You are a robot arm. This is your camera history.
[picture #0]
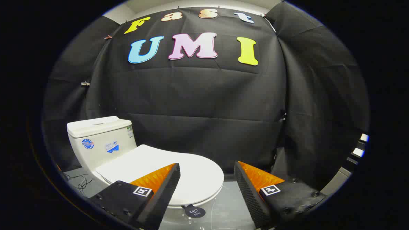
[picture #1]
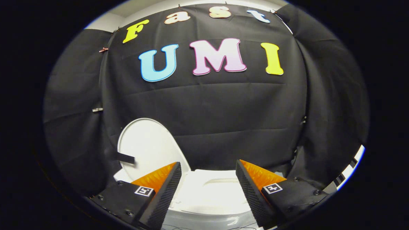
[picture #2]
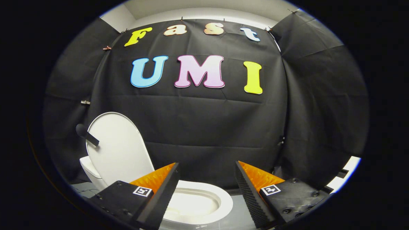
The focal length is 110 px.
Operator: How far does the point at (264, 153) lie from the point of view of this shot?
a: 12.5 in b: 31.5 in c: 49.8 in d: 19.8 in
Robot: b
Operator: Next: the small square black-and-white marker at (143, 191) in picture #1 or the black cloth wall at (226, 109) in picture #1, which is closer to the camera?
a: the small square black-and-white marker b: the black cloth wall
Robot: a
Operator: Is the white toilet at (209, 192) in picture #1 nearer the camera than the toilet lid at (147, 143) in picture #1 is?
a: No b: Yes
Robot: a
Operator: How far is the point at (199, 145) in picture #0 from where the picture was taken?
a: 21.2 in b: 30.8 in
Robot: b
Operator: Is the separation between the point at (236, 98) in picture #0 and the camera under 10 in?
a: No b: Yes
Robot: a
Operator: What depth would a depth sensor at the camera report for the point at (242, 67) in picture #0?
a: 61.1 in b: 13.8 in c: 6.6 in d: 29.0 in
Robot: d
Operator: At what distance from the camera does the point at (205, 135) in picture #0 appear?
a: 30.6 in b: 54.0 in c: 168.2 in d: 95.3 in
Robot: a
